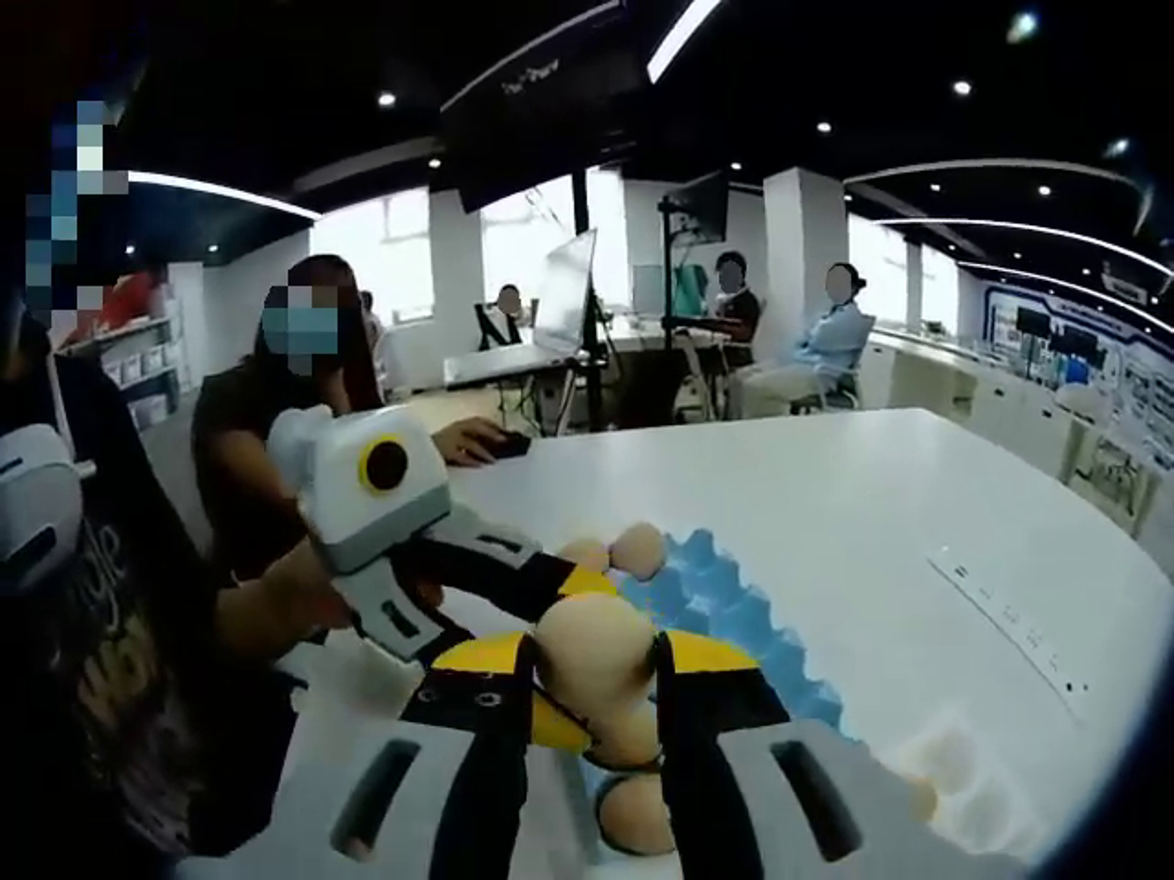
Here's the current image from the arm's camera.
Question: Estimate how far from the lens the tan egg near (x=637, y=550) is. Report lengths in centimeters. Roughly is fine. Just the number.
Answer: 29

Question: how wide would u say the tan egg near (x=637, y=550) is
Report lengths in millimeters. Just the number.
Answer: 42

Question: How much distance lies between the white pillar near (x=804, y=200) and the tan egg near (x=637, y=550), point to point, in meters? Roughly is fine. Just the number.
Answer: 4.39

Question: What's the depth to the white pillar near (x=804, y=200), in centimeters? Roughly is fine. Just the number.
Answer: 296

